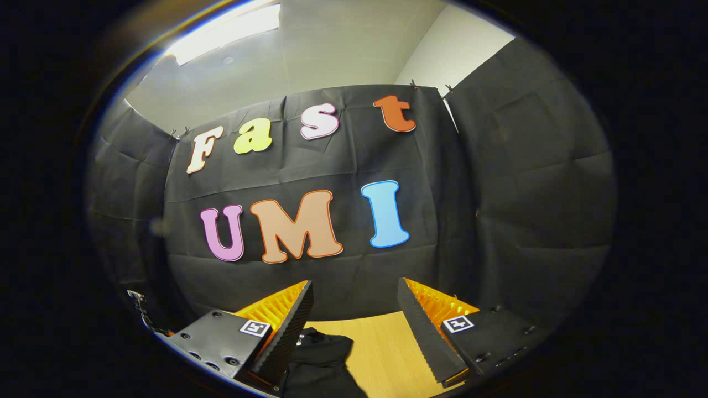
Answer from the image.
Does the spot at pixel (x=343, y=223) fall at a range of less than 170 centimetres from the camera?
Yes

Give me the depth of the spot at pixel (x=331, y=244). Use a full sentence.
The spot at pixel (x=331, y=244) is at a depth of 71.1 centimetres.

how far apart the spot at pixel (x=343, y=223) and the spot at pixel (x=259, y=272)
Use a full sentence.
The distance from the spot at pixel (x=343, y=223) to the spot at pixel (x=259, y=272) is 44.5 centimetres.

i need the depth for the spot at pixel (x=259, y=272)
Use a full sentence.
Looking through the camera, the spot at pixel (x=259, y=272) is about 69.1 centimetres away.

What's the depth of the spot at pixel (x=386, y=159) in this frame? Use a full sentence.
From where the picture was taken, the spot at pixel (x=386, y=159) is about 76.1 centimetres away.

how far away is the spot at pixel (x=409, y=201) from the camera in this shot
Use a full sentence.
Measured from the camera, the spot at pixel (x=409, y=201) is 74.4 centimetres away.

